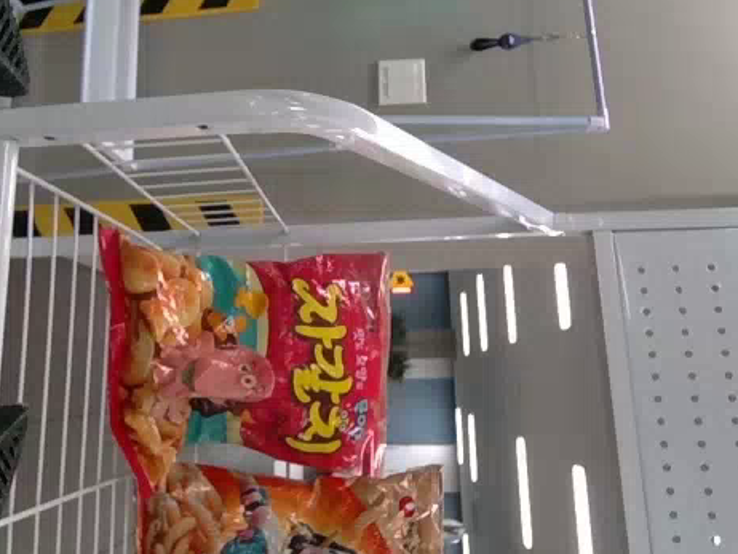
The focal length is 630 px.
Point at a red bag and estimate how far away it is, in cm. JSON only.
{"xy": [262, 355], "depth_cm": 41.7}
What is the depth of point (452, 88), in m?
1.56
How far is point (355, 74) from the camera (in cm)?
162.6
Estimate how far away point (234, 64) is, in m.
1.71
